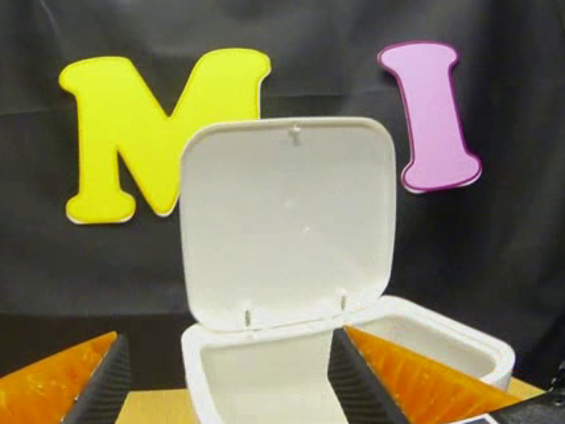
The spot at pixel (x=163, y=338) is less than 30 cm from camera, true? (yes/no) No
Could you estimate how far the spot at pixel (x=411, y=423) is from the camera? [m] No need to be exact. Roughly 0.09 m
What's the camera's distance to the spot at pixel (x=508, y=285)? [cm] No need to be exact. Roughly 74 cm
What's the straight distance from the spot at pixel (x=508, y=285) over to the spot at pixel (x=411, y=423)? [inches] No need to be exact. Roughly 31 in
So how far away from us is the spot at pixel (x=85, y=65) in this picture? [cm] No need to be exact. Roughly 56 cm
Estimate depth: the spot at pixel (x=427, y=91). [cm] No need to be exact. Roughly 67 cm
